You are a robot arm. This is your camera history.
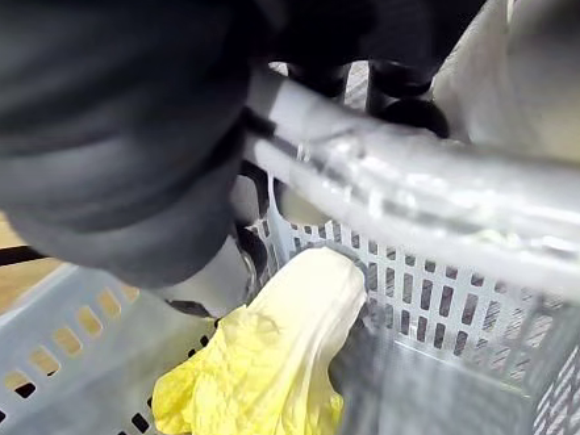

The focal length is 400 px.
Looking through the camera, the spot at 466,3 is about 6.8cm away.
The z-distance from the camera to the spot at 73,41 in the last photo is 4.5cm.
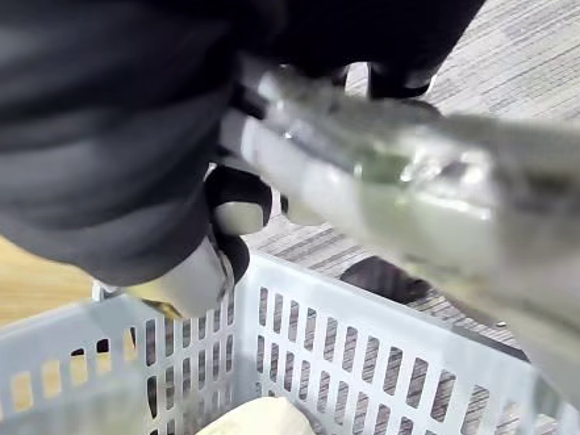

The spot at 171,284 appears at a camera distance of 9.8cm.
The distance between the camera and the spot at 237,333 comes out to 32.4cm.
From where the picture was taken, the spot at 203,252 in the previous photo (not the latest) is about 8.0cm away.
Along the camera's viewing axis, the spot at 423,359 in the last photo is 25.2cm out.
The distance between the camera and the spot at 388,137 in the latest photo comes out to 6.5cm.
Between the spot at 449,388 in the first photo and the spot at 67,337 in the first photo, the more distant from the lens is the spot at 449,388 in the first photo.
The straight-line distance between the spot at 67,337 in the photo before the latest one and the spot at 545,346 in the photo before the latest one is 28.2cm.
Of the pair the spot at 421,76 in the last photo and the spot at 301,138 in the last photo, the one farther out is the spot at 421,76 in the last photo.
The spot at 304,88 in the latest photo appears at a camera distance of 7.4cm.
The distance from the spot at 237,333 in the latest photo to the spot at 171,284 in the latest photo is 23.9cm.
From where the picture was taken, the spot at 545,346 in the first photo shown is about 27.3cm away.
